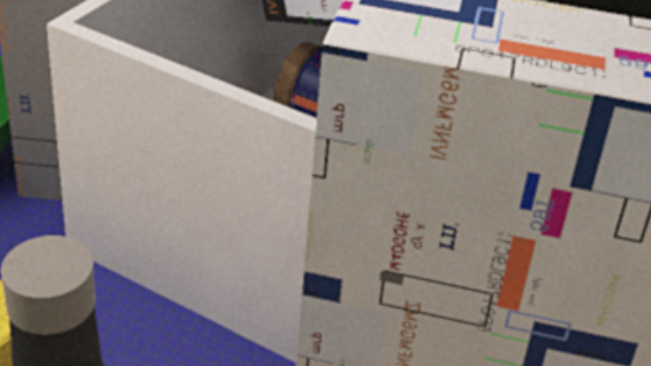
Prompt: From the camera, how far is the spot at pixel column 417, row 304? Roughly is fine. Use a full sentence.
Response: From where the picture was taken, the spot at pixel column 417, row 304 is about 41 centimetres away.

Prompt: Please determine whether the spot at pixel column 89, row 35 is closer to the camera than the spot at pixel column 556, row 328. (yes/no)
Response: No

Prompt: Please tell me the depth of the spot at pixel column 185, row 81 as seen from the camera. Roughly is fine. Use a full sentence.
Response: From the viewpoint of this photo, the spot at pixel column 185, row 81 is 55 centimetres away.

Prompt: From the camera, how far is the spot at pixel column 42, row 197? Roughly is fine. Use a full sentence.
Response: The distance between the lens and the spot at pixel column 42, row 197 is 73 centimetres.

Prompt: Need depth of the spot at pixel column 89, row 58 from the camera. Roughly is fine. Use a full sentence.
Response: The z-distance from the camera to the spot at pixel column 89, row 58 is 58 centimetres.

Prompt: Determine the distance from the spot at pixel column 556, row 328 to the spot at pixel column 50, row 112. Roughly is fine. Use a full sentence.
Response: The estimated distance from the spot at pixel column 50, row 112 to the spot at pixel column 556, row 328 is 40 centimetres.

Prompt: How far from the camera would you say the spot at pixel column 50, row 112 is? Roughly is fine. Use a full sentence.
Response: Looking through the camera, the spot at pixel column 50, row 112 is about 68 centimetres away.

